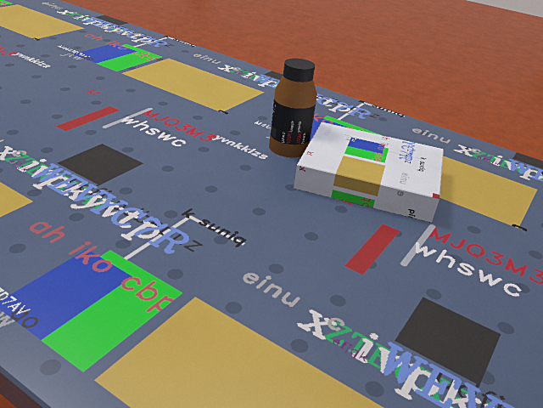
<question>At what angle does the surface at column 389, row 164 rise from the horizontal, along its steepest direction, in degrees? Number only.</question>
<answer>0</answer>
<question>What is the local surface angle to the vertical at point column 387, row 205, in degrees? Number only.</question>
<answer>0</answer>
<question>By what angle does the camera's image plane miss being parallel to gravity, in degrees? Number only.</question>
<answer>34</answer>
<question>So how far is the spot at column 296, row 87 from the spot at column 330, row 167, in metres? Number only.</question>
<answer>0.09</answer>
